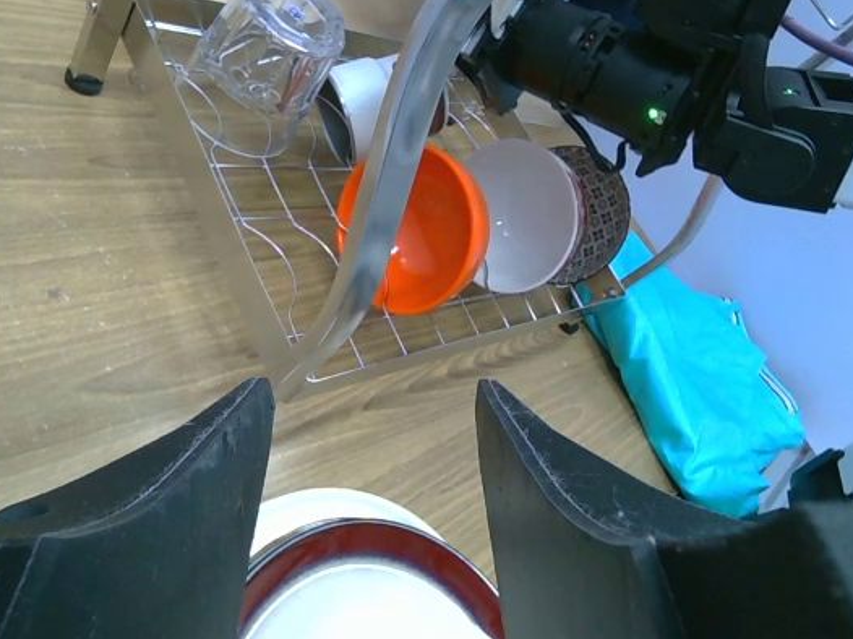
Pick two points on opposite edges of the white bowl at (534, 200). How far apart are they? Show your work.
Physical span ≈ 10.6 cm
Edges: (521, 140), (531, 287)
Span in pixels = sqrt((531 - 521)^2 + (287 - 140)^2) = 147 px
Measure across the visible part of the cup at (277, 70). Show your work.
Physical span ≈ 7.1 cm
Edges: (211, 25), (315, 96)
Span in pixels = sqrt((315 - 211)^2 + (96 - 25)^2) = 126 px
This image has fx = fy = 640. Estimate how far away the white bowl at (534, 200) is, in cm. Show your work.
Distance = focal length * physical span / span in pixels = 640 * 10.6 / 147 = 46.1 cm
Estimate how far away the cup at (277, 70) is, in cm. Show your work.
Distance = focal length * physical span / span in pixels = 640 * 7.1 / 126 = 36.1 cm
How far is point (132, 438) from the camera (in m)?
0.333
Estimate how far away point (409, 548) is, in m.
0.342
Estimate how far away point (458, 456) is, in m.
0.463
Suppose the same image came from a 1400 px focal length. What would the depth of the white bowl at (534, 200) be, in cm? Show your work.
Distance = focal length * physical span / span in pixels = 1400 * 10.6 / 147 = 101.0 cm
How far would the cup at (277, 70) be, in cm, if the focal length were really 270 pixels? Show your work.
Distance = focal length * physical span / span in pixels = 270 * 7.1 / 126 = 15.2 cm
